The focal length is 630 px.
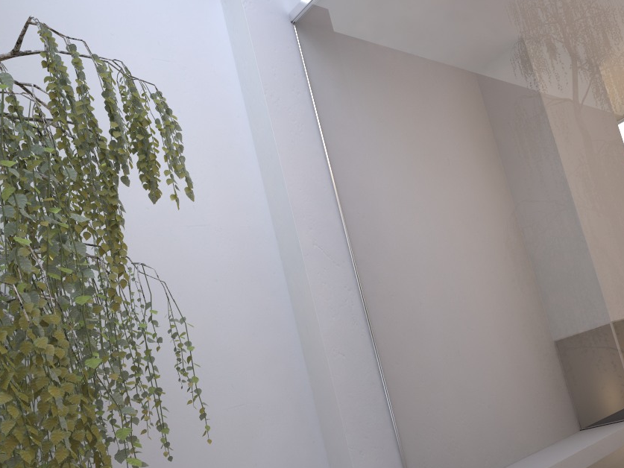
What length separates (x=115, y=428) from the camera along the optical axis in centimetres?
277

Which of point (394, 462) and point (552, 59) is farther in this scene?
point (394, 462)

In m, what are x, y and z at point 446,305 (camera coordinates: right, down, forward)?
(0.61, 0.33, 2.88)

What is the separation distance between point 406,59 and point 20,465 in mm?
2509

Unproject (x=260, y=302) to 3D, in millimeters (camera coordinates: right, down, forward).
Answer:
(-235, 339, 3304)

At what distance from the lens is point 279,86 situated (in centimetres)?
364

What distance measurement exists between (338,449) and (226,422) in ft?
1.76

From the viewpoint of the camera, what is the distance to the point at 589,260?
7.38ft

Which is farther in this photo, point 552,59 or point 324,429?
point 324,429

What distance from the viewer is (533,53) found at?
2479mm

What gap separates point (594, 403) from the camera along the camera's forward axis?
2219 millimetres

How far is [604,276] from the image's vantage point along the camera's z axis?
219 centimetres

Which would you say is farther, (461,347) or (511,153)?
(461,347)

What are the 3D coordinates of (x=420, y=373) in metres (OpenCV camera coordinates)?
(0.52, 0.68, 3.03)

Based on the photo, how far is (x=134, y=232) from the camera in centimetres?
313

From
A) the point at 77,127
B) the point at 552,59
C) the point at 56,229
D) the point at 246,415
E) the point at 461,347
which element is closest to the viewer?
the point at 56,229

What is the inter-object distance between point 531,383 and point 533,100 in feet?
3.88

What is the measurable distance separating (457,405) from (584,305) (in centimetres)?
85

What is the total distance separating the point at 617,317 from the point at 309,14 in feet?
8.15

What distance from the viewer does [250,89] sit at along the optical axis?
367cm

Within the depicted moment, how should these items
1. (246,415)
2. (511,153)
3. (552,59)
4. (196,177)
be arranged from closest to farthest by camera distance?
(552,59), (511,153), (246,415), (196,177)

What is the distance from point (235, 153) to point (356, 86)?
2.34ft

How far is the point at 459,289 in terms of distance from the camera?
2814 mm
